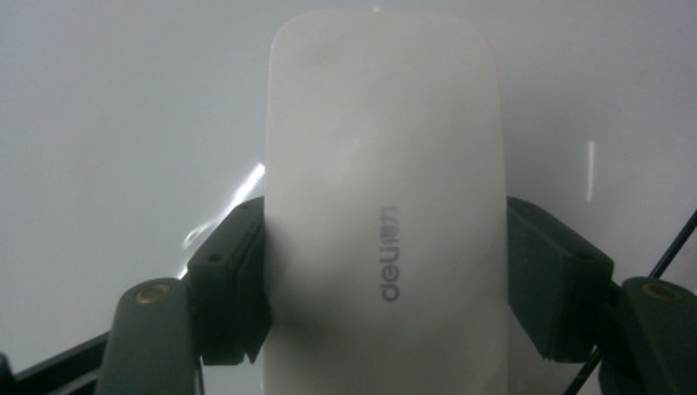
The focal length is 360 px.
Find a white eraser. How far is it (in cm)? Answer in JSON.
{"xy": [385, 209], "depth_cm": 8.7}
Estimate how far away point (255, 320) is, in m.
0.079
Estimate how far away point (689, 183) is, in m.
0.122
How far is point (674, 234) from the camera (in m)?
0.121
